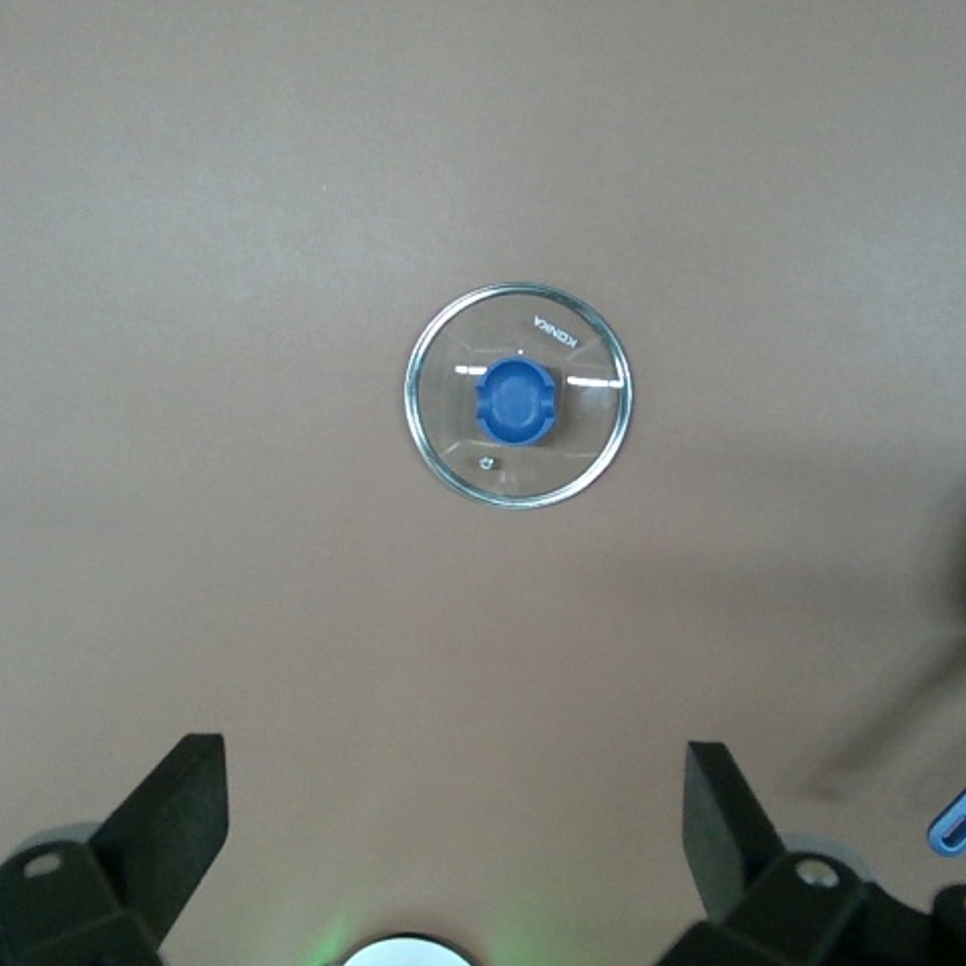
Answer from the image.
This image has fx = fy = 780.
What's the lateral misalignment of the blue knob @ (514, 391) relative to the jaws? right 0.015 meters
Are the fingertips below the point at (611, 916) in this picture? no
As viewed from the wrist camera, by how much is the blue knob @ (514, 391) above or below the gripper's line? up 0.097 meters
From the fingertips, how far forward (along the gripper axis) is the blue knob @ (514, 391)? 0.370 meters
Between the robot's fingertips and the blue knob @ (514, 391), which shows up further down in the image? the robot's fingertips
